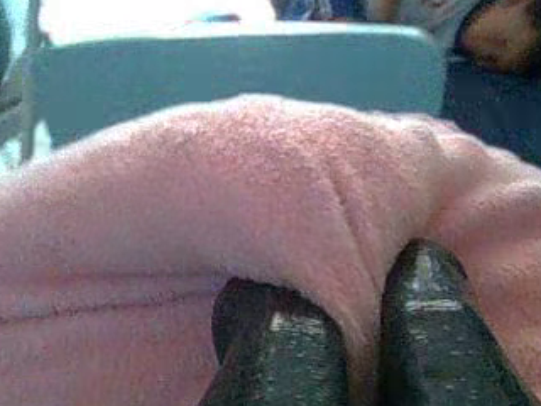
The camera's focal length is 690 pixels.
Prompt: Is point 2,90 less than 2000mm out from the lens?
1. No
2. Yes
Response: 2. Yes

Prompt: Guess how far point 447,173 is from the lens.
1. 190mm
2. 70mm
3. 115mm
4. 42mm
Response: 3. 115mm

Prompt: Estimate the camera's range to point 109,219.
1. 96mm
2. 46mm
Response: 1. 96mm

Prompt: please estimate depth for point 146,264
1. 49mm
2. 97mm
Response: 2. 97mm

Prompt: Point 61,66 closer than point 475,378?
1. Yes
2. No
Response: 2. No

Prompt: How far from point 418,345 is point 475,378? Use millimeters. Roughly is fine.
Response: 6mm

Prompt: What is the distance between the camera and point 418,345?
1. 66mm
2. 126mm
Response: 1. 66mm

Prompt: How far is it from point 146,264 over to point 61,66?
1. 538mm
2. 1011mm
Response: 1. 538mm

